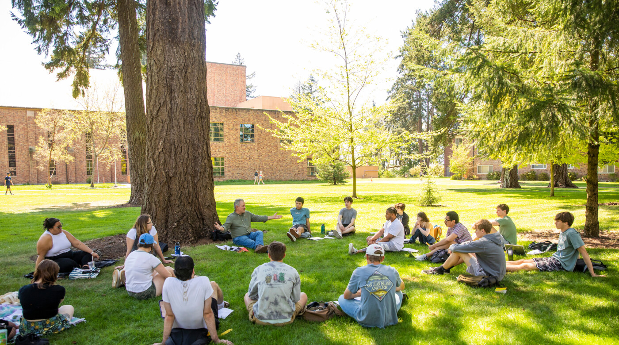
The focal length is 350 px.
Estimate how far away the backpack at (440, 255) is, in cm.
659.0
